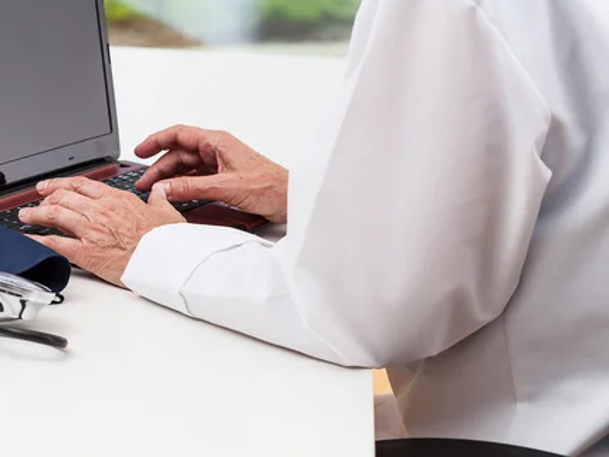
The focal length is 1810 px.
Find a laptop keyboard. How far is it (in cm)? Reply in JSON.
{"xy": [112, 182], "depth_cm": 192.9}
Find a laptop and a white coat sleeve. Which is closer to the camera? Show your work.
Laptop: at (22, 94), depth ≈ 190.6 cm
White coat sleeve: at (383, 195), depth ≈ 143.5 cm
Compare the depths: 143.5 < 190.6
Answer: white coat sleeve
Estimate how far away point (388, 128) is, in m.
1.430
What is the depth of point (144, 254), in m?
1.604
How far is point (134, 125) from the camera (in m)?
2.245
